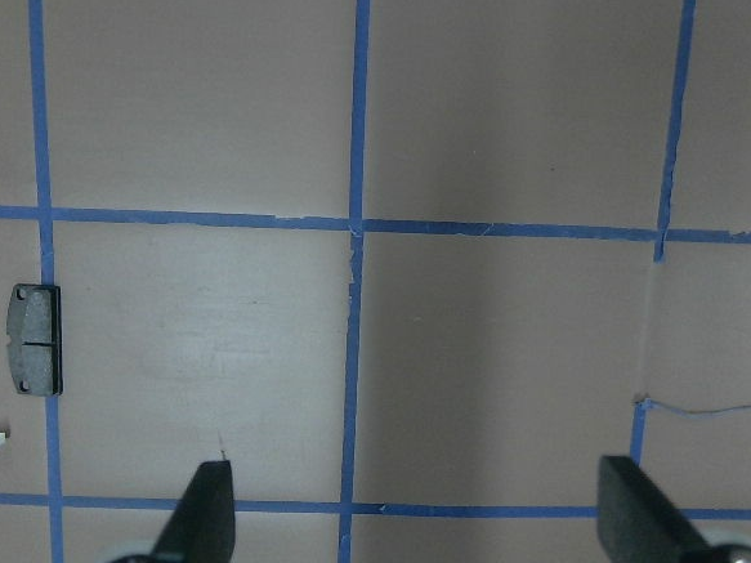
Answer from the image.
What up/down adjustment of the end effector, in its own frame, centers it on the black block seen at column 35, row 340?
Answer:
4.2 cm down
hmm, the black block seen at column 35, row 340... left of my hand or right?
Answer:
left
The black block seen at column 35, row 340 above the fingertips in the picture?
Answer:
yes
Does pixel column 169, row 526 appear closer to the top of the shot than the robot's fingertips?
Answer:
no
